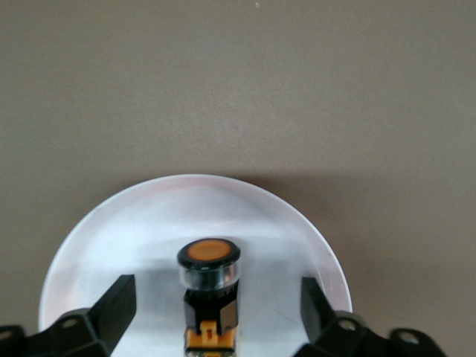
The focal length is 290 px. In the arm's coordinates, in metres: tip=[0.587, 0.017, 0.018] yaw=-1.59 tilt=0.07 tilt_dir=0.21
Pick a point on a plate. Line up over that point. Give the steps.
Plate: at (134, 233)
Going straight down, the gripper lands at: (220, 284)
Offset right in the picture ≈ -0.055 m
Offset up in the picture ≈ 0.026 m
Picture right, in the arm's axes = (cos(yaw), sin(yaw)) = (cos(-1.59), sin(-1.59)) = (-0.019, -1.000)
Picture up, in the arm's axes = (-sin(yaw), cos(yaw)) = (1.000, -0.019)
Move = offset right × picture right + offset up × picture up = -0.055 × (-0.019, -1.000) + 0.026 × (1.000, -0.019) = (0.027, 0.055) m
New position = tip + move = (0.587, 0.017) + (0.027, 0.055) = (0.614, 0.072) m
Length of the move = √(0.027² + 0.055²) = 0.061 m
Lined up before moving (within 0.02 m)? 0.061 ≥ 0.02, so no
